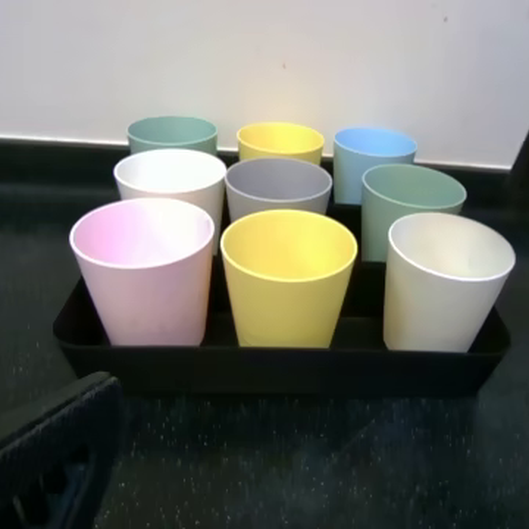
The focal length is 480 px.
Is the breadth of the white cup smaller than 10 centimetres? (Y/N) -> Y.
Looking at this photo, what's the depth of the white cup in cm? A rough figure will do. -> 25 centimetres.
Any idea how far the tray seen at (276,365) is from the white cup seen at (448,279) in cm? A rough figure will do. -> 10 centimetres.
